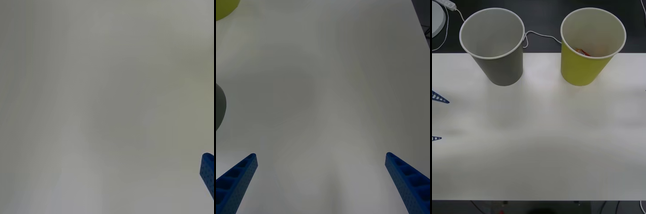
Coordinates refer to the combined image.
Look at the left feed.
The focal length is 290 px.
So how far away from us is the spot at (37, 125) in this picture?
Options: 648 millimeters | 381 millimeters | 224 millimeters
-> 381 millimeters
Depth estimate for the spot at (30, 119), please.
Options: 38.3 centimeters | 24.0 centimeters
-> 38.3 centimeters
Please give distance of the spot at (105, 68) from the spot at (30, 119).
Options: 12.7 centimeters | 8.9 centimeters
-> 12.7 centimeters
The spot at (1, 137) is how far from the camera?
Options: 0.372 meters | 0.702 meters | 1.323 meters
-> 0.372 meters
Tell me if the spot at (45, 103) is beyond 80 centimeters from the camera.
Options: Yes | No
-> No
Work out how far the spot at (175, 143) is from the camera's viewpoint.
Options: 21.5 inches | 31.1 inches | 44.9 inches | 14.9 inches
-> 14.9 inches
